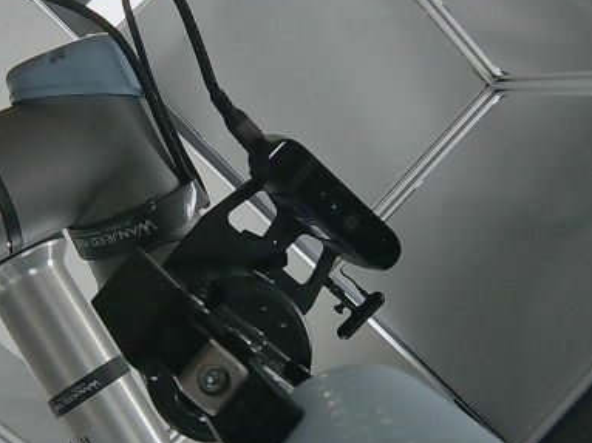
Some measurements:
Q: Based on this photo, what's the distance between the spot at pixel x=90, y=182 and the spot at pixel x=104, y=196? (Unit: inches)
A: ~0.5 inches
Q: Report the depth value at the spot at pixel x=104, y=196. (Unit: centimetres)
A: ~39.7 centimetres
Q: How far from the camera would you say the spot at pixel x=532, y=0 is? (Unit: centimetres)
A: ~300.2 centimetres
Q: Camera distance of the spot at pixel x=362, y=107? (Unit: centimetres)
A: ~276.6 centimetres
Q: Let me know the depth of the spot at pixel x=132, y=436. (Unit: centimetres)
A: ~67.3 centimetres
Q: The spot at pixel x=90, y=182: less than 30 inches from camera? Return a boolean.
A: True
